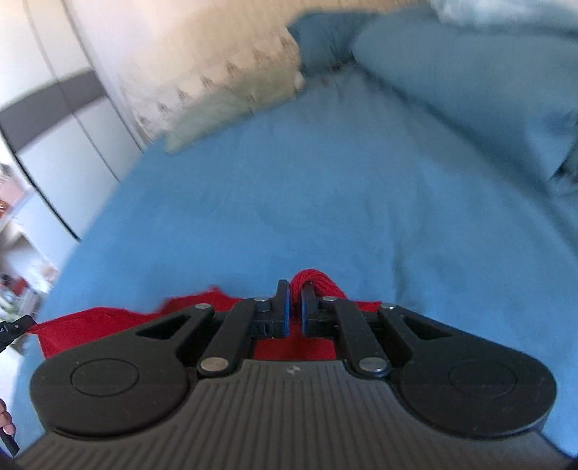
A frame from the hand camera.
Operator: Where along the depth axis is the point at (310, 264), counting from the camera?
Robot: 312 millimeters
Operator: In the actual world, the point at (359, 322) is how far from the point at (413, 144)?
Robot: 411 millimeters
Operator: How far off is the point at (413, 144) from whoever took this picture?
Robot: 407 millimeters
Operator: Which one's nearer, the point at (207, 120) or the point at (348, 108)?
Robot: the point at (348, 108)
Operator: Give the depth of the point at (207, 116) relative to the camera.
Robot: 910 millimeters
